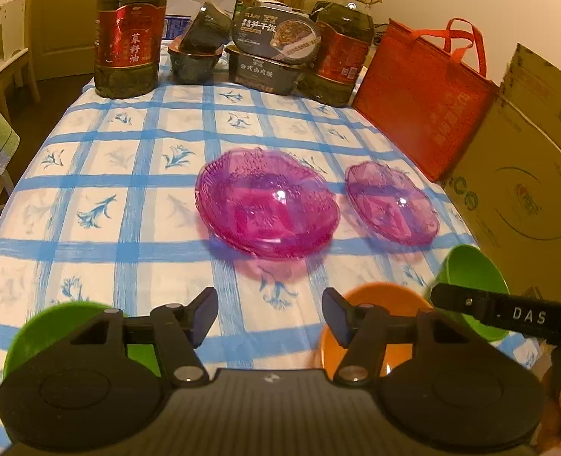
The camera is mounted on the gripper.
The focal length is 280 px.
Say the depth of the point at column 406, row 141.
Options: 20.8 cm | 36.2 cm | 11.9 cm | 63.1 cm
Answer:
63.1 cm
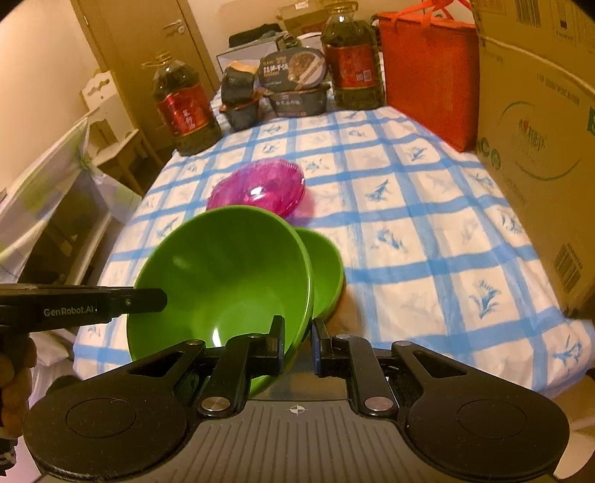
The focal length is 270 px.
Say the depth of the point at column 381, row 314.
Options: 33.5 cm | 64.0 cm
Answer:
33.5 cm
